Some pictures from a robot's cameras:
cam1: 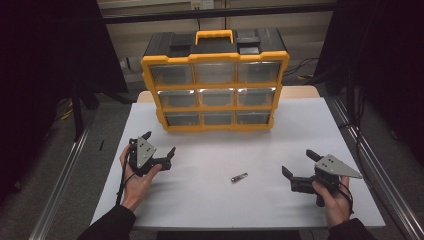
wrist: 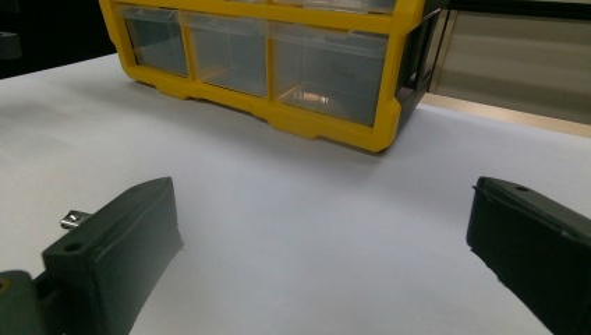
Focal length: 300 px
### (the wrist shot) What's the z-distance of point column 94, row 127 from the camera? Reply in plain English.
The distance between the lens and point column 94, row 127 is 32.3 centimeters.

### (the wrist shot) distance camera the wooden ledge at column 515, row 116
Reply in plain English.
The depth of the wooden ledge at column 515, row 116 is 35.5 centimeters.

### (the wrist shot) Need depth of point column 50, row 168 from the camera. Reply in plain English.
Looking through the camera, point column 50, row 168 is about 26.3 centimeters away.

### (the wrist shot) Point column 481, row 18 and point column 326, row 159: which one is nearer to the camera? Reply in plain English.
Comparing how far point column 481, row 18 and point column 326, row 159 are from the camera, the nearer is point column 326, row 159.

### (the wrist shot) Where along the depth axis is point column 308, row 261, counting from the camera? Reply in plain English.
The z-distance from the camera to point column 308, row 261 is 18.6 centimeters.

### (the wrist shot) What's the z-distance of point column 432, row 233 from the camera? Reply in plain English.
The distance between the lens and point column 432, row 233 is 20.6 centimeters.

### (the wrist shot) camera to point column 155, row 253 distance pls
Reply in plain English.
The camera's distance to point column 155, row 253 comes out to 7.6 centimeters.

